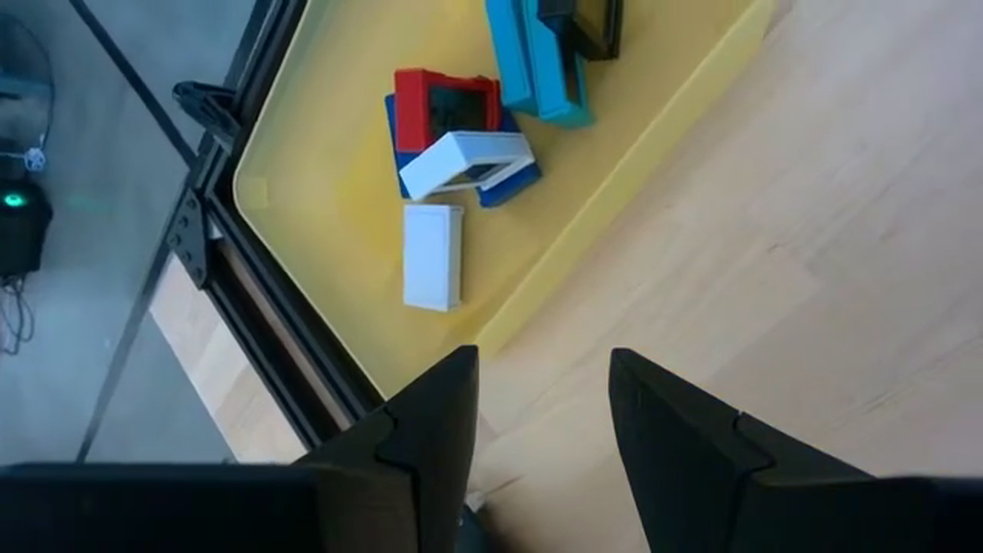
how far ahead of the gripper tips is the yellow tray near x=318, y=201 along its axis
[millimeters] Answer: 250
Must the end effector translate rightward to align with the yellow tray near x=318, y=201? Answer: no
